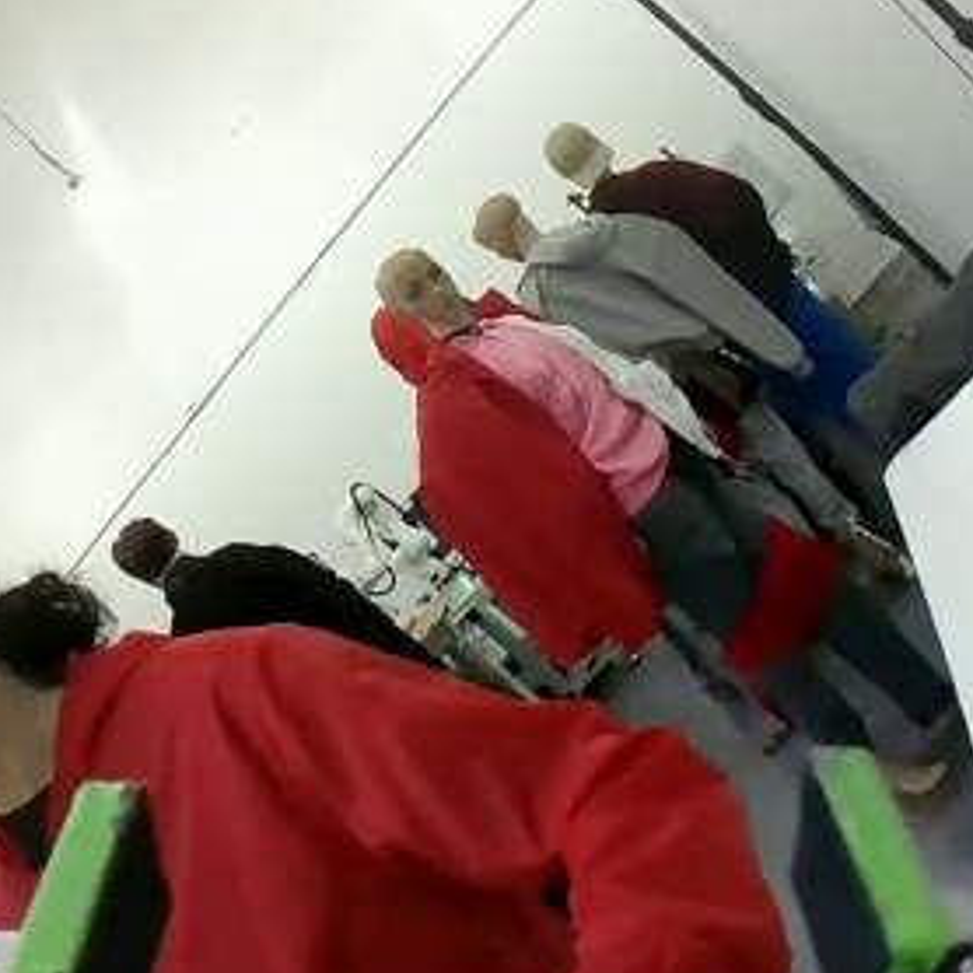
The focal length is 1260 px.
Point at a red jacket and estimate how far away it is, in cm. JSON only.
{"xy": [516, 498], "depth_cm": 240.7}
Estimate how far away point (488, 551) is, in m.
2.47
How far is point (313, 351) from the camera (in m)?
5.65
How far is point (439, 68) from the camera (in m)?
5.27
